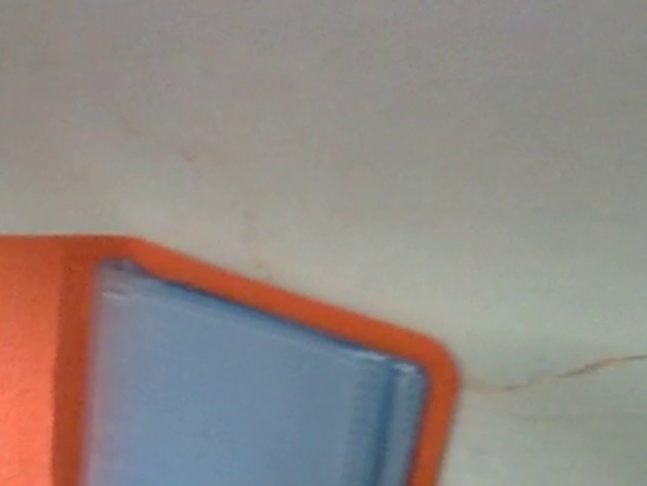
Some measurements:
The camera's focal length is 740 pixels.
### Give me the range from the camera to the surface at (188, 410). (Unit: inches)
5.3 inches

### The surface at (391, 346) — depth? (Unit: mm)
123 millimeters

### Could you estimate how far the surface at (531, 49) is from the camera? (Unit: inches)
4.2 inches

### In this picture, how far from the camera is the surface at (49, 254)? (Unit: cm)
14.2 centimeters

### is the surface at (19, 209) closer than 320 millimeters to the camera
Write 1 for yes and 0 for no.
1

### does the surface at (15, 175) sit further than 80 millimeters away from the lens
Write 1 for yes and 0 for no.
1

